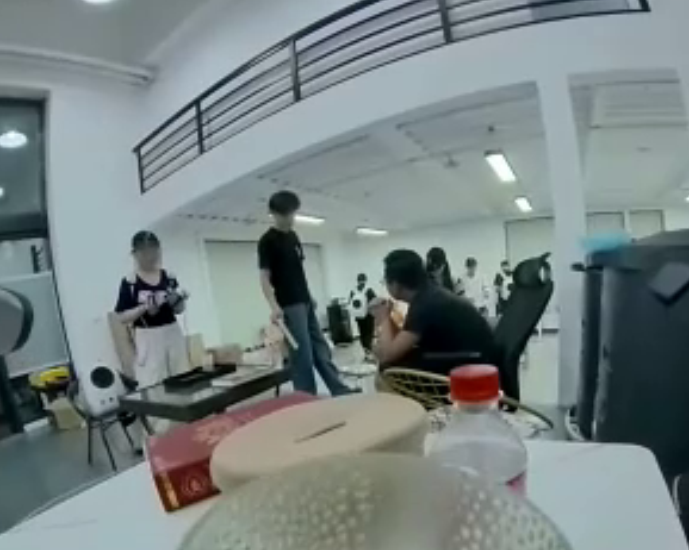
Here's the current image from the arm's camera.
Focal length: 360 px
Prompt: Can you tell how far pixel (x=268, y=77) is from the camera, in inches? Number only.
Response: 155.3

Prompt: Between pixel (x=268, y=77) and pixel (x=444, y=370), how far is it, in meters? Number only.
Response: 3.800

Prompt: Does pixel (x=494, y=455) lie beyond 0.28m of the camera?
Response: no

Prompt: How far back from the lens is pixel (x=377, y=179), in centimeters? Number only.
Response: 501.6

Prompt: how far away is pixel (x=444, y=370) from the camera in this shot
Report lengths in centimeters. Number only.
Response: 146.8

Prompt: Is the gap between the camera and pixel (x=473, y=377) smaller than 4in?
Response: no

